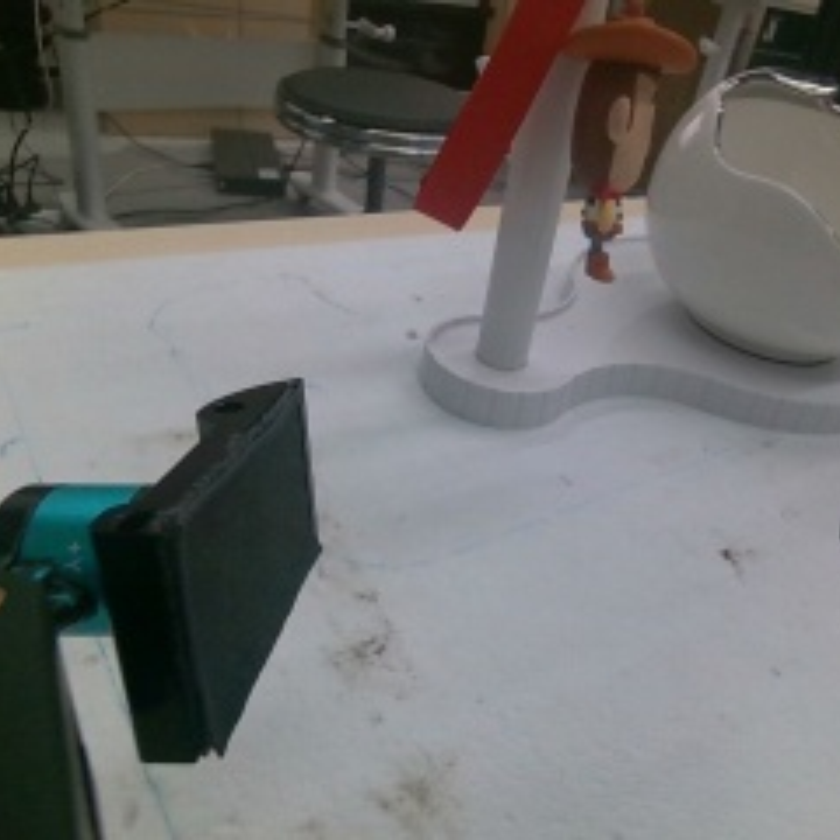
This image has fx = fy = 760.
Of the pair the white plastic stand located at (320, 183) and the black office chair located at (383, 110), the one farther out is the white plastic stand.
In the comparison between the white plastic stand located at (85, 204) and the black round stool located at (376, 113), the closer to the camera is the black round stool.
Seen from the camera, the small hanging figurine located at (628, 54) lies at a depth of twenty-one centimetres.
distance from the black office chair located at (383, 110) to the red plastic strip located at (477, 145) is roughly one hundred centimetres
